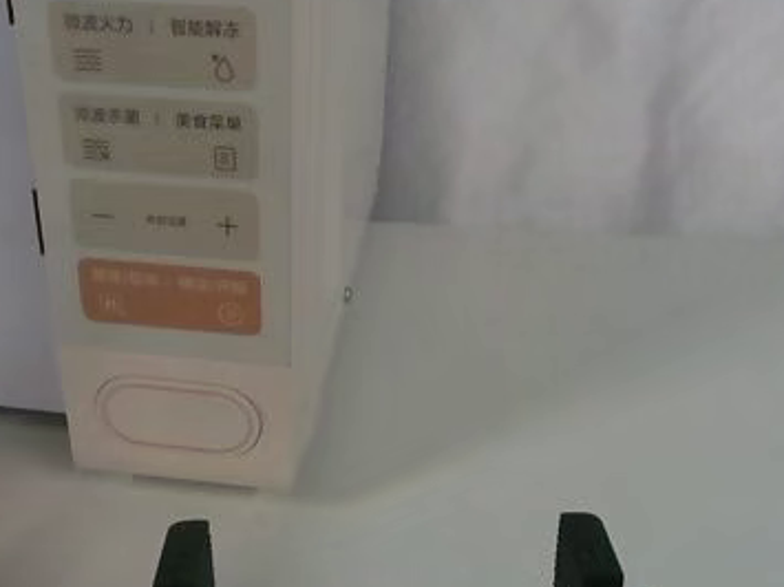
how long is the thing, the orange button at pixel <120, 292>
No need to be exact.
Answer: 6 centimetres
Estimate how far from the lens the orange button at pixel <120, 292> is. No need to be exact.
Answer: 27 centimetres
